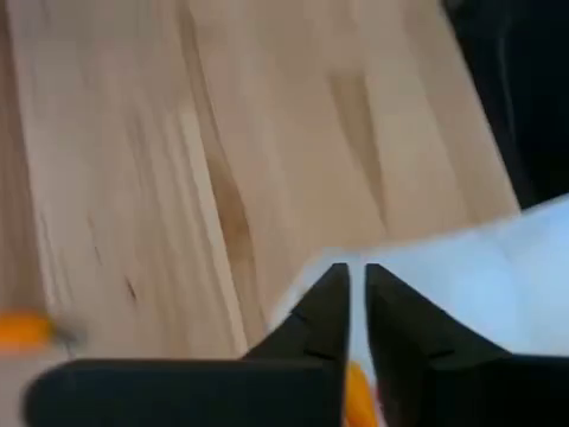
The range offset of the spot at pixel (338, 27) beyond the spot at pixel (42, 63) is 6 cm.
The range from the camera to the white basket located at (536, 273) is 24 cm.
The spot at pixel (490, 132) and the white basket located at (536, 273) sit about 12 cm from each other.
The z-distance from the camera to the spot at pixel (490, 132) is 30 cm.
The distance separating the spot at pixel (542, 292) and the spot at pixel (168, 229) is roughly 24 cm.
The spot at pixel (42, 63) and the spot at pixel (171, 303) are 15 cm apart.
The spot at pixel (520, 68) has a depth from the camera of 32 cm.
